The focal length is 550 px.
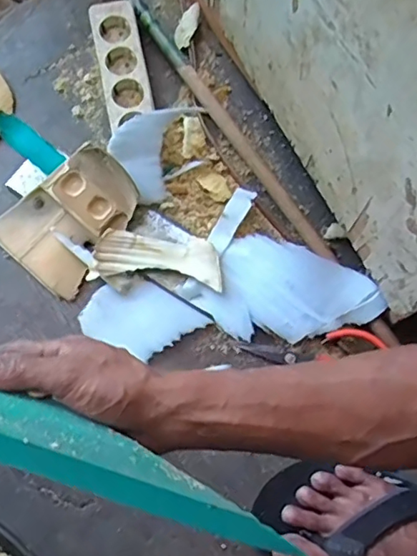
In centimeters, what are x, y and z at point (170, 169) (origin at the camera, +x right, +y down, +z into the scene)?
(-4.6, -13.1, 66.8)

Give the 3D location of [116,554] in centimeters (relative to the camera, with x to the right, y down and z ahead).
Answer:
(-9.3, 28.1, 54.0)

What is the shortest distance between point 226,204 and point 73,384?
0.360 meters

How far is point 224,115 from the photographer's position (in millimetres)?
658

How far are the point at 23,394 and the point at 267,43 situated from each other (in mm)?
430

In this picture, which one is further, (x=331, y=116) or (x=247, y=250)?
(x=247, y=250)

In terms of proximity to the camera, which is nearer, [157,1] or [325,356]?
[325,356]

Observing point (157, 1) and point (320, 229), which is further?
point (157, 1)

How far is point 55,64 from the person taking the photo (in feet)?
2.277

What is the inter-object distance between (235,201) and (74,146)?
20.9cm

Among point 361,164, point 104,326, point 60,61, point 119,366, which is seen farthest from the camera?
point 60,61

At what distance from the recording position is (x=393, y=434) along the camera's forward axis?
0.366 metres

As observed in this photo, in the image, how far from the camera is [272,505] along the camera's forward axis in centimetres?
57.1

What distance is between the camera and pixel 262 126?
685mm

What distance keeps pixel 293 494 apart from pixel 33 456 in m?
0.345

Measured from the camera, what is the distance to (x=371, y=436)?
0.366 meters

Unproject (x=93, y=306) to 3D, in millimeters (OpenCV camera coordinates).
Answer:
(-130, 32, 614)

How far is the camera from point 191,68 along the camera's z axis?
66.8cm

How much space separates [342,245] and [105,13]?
39.9 cm

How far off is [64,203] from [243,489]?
372mm

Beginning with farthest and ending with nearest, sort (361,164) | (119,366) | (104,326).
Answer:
(104,326) > (361,164) > (119,366)

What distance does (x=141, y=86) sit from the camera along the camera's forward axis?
653mm

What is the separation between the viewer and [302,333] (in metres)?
0.604
